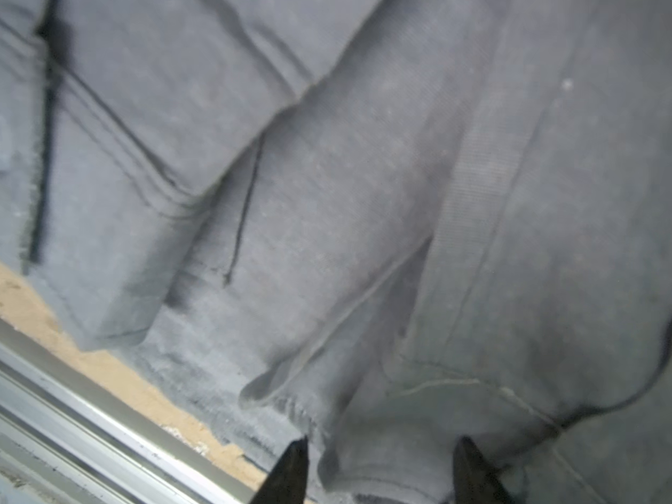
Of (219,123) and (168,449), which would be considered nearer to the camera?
(219,123)

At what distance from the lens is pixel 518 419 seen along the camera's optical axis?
0.257ft

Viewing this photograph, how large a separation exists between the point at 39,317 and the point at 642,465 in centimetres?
19.8

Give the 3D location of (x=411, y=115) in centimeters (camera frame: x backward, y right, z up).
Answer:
(-7.6, 1.7, 2.7)

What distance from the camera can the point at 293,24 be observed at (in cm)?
6.7

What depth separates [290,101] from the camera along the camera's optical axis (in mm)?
71

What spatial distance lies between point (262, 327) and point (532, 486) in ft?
0.26

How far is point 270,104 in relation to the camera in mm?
71

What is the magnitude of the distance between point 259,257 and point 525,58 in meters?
0.08

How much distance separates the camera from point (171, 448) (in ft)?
0.51

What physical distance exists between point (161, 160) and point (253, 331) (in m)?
0.05

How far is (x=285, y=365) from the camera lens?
10.6 cm

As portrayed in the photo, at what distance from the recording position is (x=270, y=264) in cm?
10.2

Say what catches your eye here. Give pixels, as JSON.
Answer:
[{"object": "gray hem", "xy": [389, 466]}]

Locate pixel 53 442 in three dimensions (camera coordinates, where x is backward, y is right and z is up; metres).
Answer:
(-0.184, -0.130, -0.083)

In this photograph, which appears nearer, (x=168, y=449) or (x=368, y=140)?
(x=368, y=140)

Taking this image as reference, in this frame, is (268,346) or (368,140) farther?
(268,346)

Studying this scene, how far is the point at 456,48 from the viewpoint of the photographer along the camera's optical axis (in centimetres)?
7.0
